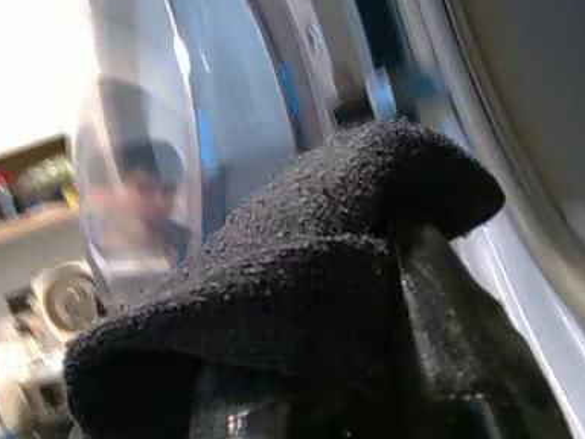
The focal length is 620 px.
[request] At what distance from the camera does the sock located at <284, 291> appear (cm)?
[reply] 6 cm
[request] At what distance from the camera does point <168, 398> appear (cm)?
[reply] 7 cm
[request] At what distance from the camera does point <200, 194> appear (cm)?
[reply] 34 cm
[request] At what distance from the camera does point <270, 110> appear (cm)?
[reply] 33 cm
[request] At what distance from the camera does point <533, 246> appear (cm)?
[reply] 24 cm
